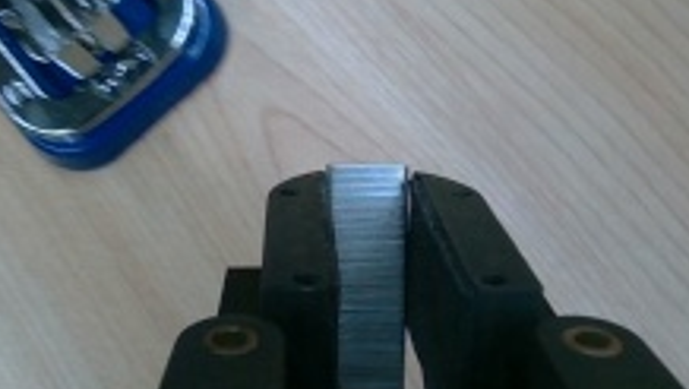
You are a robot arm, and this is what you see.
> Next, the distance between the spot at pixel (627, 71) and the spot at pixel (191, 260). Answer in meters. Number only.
0.115
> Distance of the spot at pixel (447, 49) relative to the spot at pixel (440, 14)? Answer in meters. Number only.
0.009
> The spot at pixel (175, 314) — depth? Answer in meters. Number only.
0.165
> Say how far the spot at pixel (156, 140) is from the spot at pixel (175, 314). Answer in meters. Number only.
0.044
